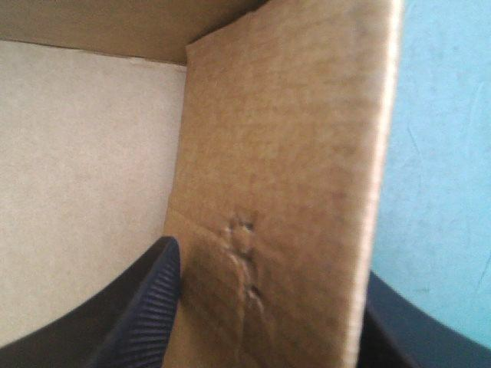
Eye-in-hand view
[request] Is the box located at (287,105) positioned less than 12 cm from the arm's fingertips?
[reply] yes
